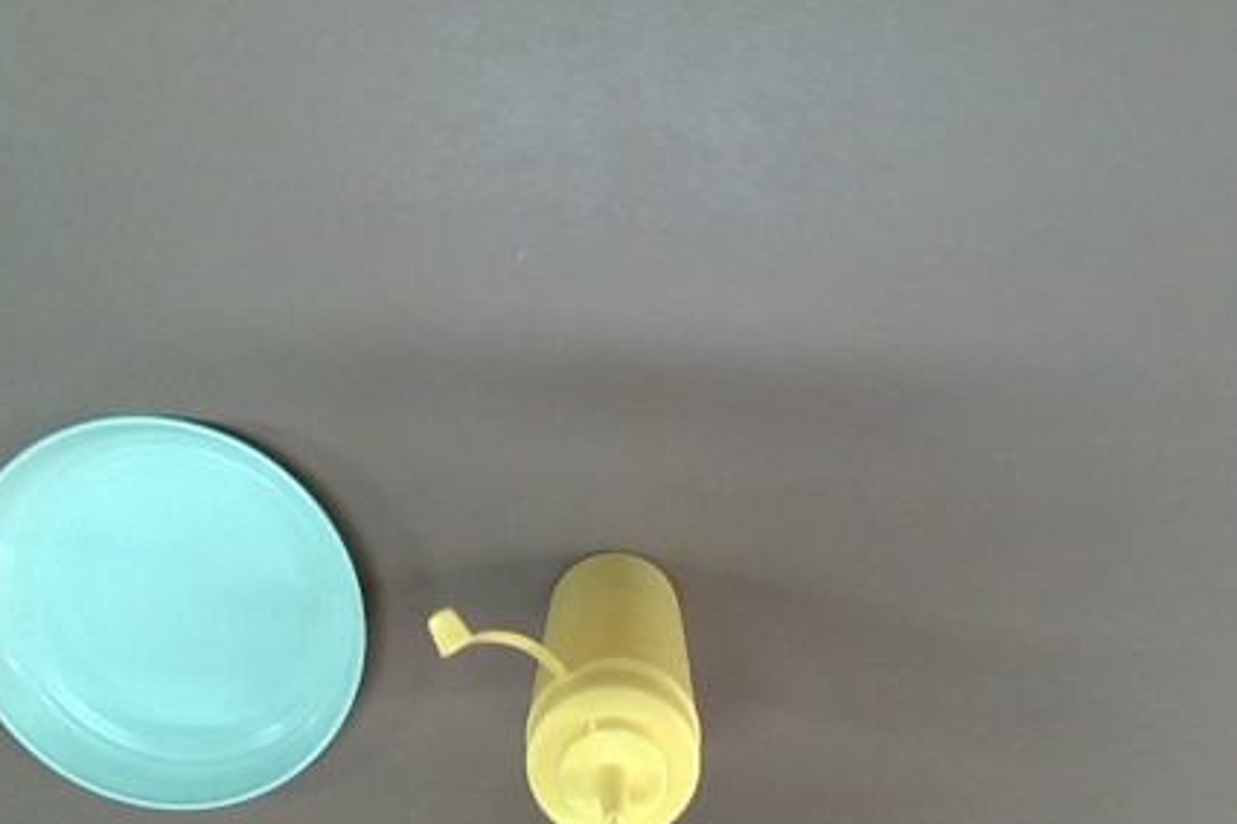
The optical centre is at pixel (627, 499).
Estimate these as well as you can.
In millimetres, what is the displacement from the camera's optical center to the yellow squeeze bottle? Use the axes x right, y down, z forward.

(-4, 80, 385)

